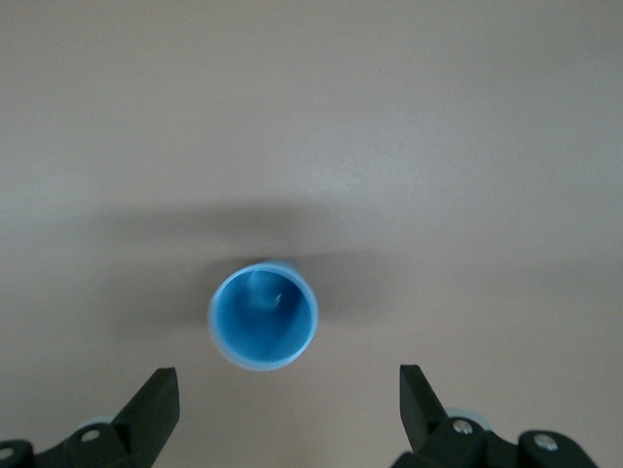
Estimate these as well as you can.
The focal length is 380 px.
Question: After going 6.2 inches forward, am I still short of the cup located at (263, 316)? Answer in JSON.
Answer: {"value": true}

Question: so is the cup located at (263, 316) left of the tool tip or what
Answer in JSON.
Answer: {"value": true}

